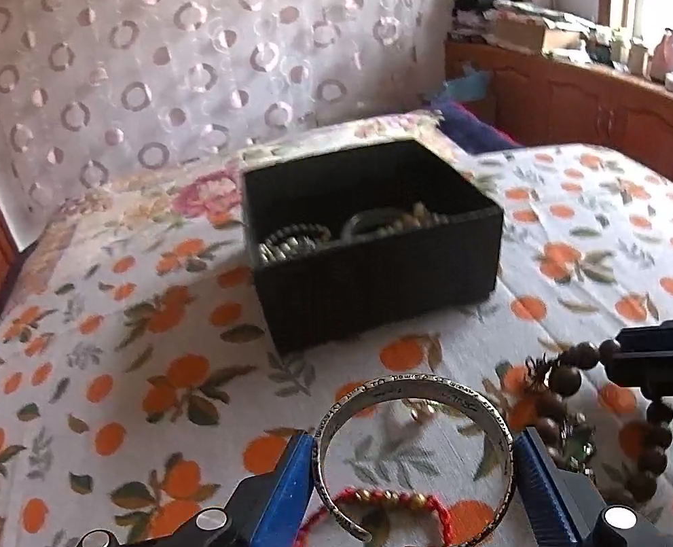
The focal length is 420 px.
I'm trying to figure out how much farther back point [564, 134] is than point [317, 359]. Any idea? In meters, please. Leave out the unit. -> 1.25
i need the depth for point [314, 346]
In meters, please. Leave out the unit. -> 0.22
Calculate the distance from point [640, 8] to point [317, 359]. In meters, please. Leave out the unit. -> 2.20
